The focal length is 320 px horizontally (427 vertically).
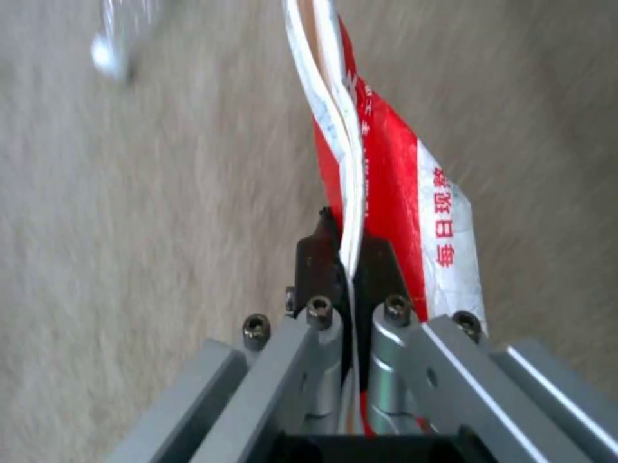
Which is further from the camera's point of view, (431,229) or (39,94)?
(39,94)

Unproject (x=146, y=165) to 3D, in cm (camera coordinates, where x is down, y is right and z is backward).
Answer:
(-5.0, -16.6, -31.9)

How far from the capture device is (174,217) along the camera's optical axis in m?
0.296

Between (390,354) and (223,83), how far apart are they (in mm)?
276

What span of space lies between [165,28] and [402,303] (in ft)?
1.194

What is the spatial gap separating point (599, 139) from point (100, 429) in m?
0.418

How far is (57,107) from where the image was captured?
0.385 m

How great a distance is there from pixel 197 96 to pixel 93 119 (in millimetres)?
145

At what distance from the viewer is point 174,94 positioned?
32.3cm

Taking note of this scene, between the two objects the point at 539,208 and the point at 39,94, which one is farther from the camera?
the point at 39,94

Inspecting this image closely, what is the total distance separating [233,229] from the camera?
272 millimetres

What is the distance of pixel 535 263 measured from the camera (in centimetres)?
19.4

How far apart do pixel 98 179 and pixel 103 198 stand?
0.068ft

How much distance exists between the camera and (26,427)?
31.0cm

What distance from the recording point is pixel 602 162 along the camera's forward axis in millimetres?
191

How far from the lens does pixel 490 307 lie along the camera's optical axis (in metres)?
0.198

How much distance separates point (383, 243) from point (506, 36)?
185 millimetres

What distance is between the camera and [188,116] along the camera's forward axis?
0.312 meters

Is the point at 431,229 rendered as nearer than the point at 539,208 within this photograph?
Yes

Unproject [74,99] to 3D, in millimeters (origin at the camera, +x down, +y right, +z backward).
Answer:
(-120, -284, -377)

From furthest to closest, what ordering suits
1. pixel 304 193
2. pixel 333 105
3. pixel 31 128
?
pixel 31 128, pixel 304 193, pixel 333 105

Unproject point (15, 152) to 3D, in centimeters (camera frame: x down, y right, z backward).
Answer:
(-7.4, -37.3, -39.6)

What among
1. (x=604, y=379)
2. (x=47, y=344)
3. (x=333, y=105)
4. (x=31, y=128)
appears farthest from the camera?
(x=31, y=128)
